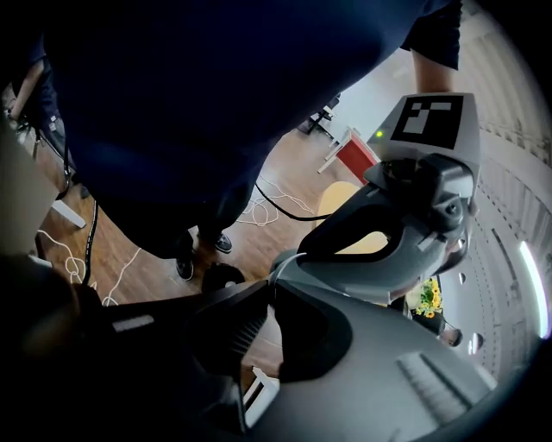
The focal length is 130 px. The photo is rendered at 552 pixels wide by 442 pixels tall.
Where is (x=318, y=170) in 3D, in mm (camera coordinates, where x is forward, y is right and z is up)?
(2080, 704, 781)

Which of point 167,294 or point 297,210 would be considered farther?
point 297,210

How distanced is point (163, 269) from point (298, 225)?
119.2 cm

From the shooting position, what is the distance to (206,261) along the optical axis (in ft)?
2.595

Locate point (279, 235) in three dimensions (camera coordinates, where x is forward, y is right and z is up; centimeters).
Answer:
(116.3, 1.8, -16.8)

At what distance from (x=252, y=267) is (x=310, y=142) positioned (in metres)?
2.797

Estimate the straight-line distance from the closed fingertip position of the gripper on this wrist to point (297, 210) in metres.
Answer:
1.351

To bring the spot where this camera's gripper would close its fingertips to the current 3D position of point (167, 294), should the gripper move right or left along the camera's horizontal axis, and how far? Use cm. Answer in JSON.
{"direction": "left", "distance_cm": 65.2}

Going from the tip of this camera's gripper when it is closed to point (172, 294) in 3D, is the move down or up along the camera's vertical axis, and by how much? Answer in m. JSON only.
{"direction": "down", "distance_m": 0.420}

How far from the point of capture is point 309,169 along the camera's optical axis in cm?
198.6

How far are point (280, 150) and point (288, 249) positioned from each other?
146.7cm

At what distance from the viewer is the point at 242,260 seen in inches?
36.08

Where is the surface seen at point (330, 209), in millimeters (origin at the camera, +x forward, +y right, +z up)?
(483, 209, 28)

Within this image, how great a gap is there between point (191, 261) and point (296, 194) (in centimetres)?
125.2

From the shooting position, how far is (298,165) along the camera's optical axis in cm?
189.4

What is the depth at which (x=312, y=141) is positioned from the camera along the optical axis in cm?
274.4

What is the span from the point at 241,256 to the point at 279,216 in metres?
0.533

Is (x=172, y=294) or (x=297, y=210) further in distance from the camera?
(x=297, y=210)

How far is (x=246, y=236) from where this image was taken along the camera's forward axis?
1009 mm

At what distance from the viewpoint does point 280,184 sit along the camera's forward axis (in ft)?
4.863

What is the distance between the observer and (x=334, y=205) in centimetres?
51.2

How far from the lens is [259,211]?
1.173 metres

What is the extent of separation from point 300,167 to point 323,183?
1.543 ft
